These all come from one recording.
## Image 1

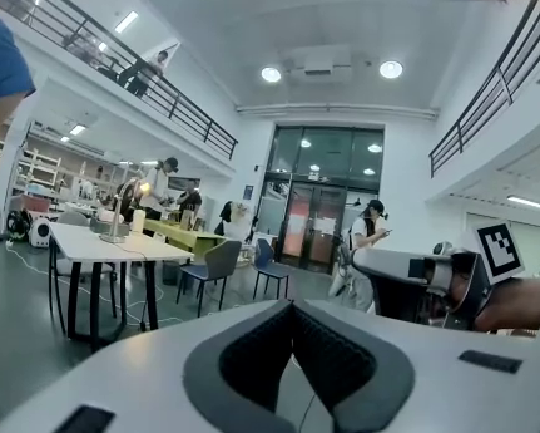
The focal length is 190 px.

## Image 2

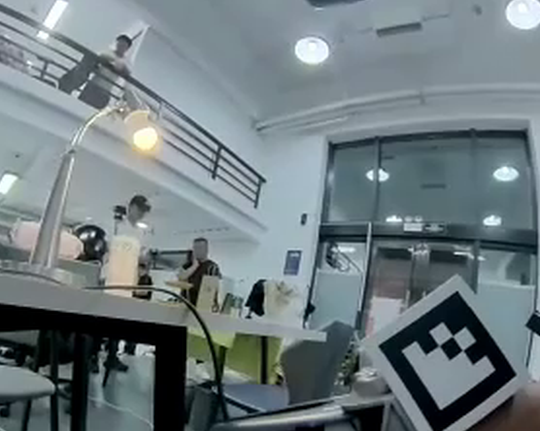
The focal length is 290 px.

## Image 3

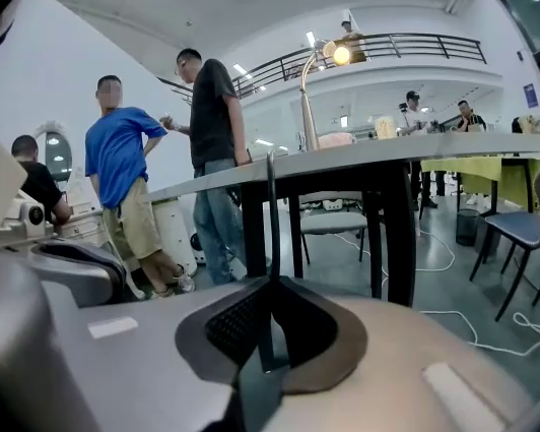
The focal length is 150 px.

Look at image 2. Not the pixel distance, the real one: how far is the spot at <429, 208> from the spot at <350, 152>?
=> around 185cm
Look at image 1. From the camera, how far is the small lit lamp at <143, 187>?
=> around 110cm
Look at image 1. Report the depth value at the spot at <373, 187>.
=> around 470cm
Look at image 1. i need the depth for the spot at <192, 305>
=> around 191cm
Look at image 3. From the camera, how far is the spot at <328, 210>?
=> around 266cm
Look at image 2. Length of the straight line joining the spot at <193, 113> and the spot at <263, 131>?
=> around 184cm
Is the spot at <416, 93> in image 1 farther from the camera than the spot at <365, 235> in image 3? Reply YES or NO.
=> YES
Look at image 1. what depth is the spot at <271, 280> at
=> around 350cm
